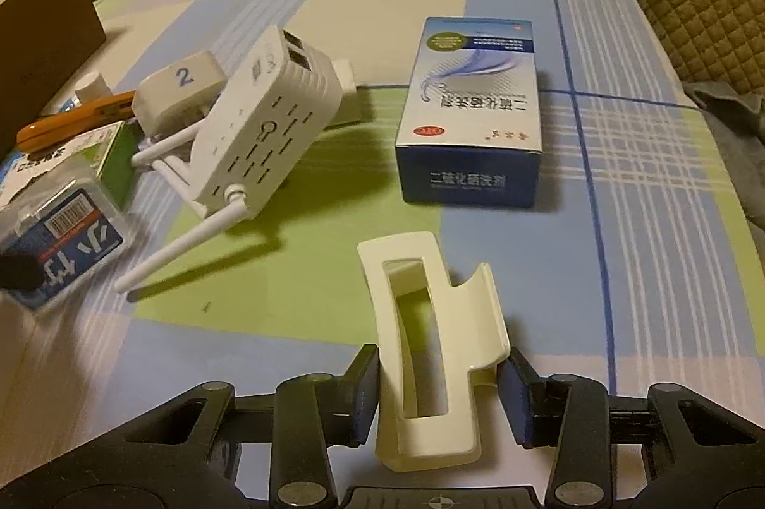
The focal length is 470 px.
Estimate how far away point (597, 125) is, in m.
0.27
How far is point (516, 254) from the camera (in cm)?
21.5
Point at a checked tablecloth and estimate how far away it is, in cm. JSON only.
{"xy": [631, 186], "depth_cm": 23.8}
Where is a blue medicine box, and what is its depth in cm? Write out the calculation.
Pixel: (472, 117)
Opposite edges: (403, 109), (540, 114)
Apparent span = √((540 - 403)² + (114 - 109)²) = 137 px
True span ≈ 6.4 cm
Distance = focal length × true span / apparent span = 470 × 6.4 / 137 = 22.0 cm
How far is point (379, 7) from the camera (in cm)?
35.8
